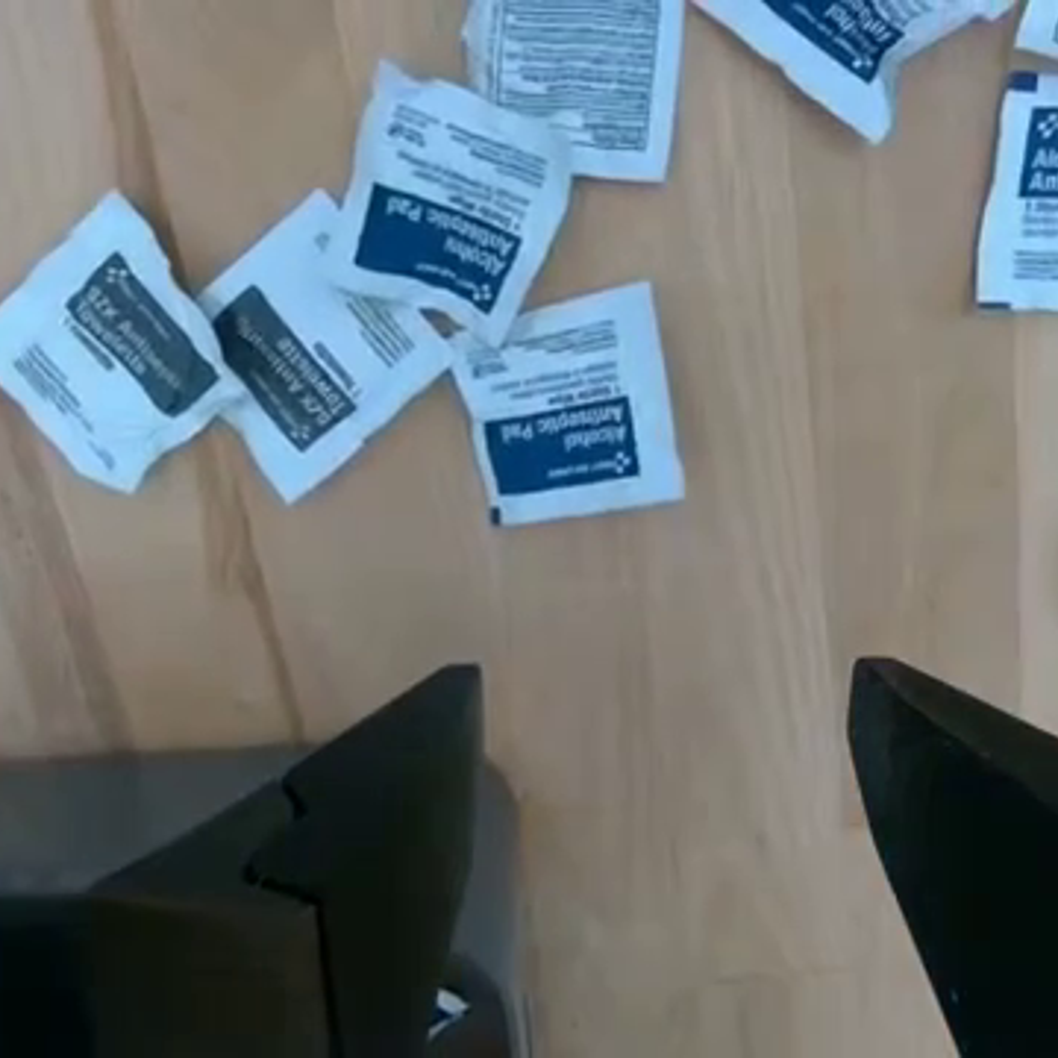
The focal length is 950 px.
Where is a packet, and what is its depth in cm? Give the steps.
Pixel: (574, 409)
Edges: (549, 306), (584, 515)
Size in pixels = sqrt((584 - 549)**2 + (515 - 306)**2) = 212 px
Actual size ~ 4.9 cm
Depth = focal length * actual size / size in pixels = 950 * 4.9 / 212 = 22.0 cm
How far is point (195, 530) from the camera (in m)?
0.235
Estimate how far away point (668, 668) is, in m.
0.243
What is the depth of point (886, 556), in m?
0.232
